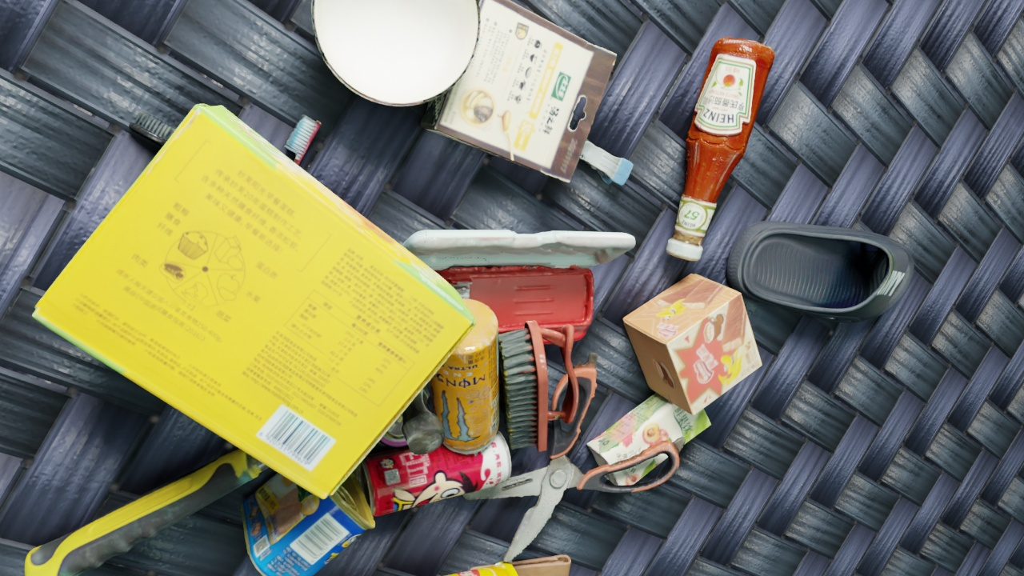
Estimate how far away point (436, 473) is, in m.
0.639
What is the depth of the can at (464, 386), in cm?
61.3
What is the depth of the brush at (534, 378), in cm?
64.5
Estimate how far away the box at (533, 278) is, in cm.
63.3
